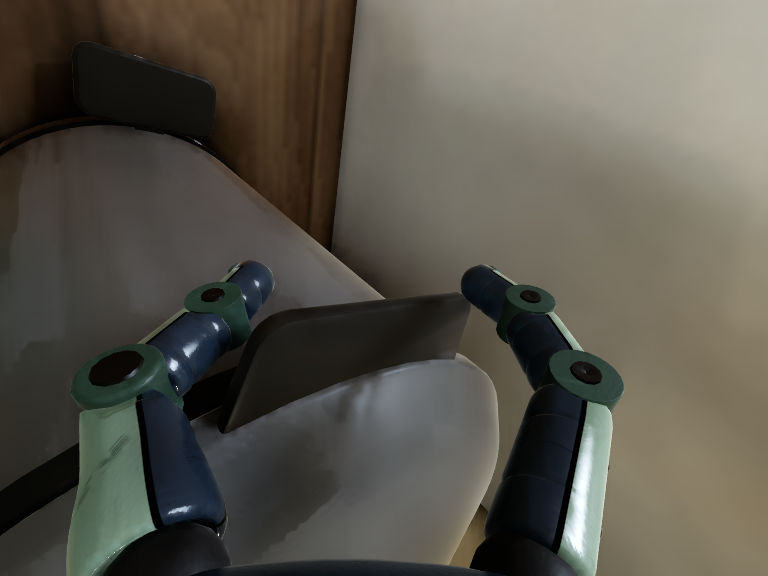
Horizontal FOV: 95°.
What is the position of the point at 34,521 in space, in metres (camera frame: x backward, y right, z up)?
(-0.061, -0.060, -0.040)

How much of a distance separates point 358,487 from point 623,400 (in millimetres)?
242

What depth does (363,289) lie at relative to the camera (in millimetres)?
160

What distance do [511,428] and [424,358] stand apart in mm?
269

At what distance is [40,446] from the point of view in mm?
74

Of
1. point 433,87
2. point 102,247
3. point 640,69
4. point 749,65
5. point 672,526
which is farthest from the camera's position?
point 433,87

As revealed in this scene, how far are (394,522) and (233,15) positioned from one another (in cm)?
40.9

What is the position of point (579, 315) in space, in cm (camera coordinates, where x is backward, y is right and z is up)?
(-26.0, 14.4, -2.0)

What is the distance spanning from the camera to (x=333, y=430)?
0.269ft

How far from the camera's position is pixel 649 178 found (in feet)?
0.694

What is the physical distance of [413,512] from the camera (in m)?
0.103

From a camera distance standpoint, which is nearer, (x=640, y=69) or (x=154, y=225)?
(x=154, y=225)

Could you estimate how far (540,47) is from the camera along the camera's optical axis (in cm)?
24.5

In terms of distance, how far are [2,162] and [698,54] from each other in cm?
43.3

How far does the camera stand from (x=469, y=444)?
0.121 metres

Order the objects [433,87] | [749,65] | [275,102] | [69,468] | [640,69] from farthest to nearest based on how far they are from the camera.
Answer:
[275,102], [433,87], [640,69], [749,65], [69,468]

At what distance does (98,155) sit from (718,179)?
36.0cm

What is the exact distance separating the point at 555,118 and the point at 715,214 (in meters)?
0.113

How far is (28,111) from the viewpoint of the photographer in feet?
0.895

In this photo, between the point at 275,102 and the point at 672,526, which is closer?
the point at 672,526

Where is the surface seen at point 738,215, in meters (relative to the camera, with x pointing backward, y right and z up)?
(-0.185, 0.187, 0.038)

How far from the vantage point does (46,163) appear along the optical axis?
8.41 inches

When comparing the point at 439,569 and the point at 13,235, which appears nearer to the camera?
the point at 439,569
